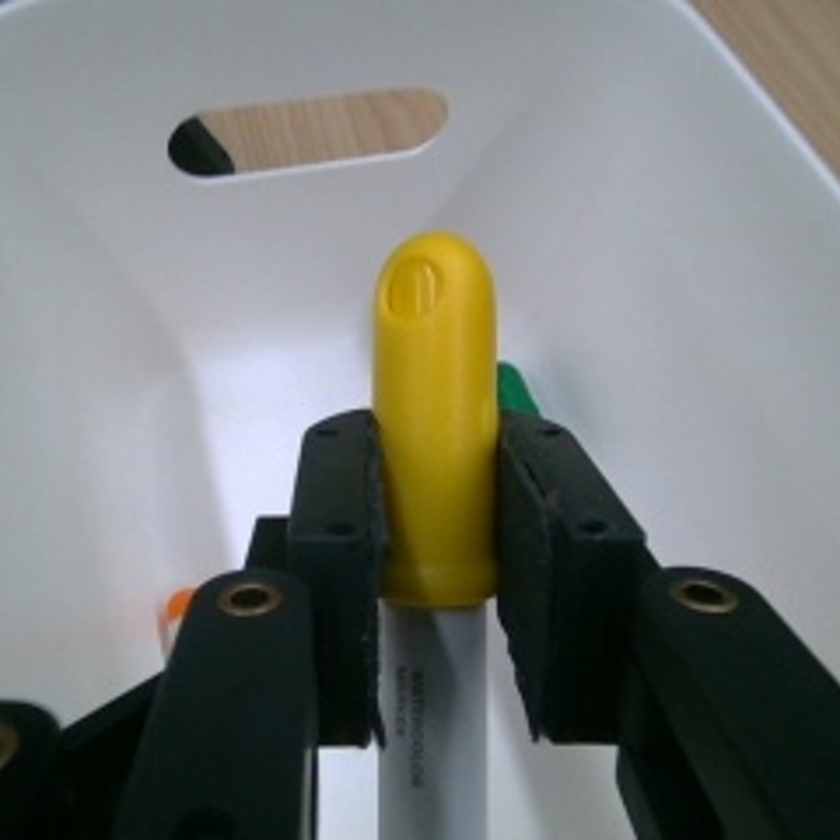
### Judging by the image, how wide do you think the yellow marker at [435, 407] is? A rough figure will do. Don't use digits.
fifteen millimetres

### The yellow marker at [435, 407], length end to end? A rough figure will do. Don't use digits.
fifty-one millimetres

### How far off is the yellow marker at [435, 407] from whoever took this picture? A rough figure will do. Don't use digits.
ninety-nine millimetres

